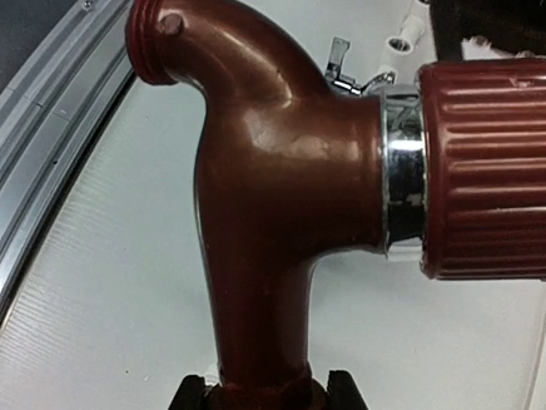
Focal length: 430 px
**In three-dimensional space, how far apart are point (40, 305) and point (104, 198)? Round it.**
4 inches

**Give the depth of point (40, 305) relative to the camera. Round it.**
12 inches

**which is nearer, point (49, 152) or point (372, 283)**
point (49, 152)

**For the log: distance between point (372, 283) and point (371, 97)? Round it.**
15 inches

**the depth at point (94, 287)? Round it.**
12 inches

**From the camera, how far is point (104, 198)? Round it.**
14 inches

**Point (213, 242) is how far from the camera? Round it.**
3 inches

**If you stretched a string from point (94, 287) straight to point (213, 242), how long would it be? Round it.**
11 inches

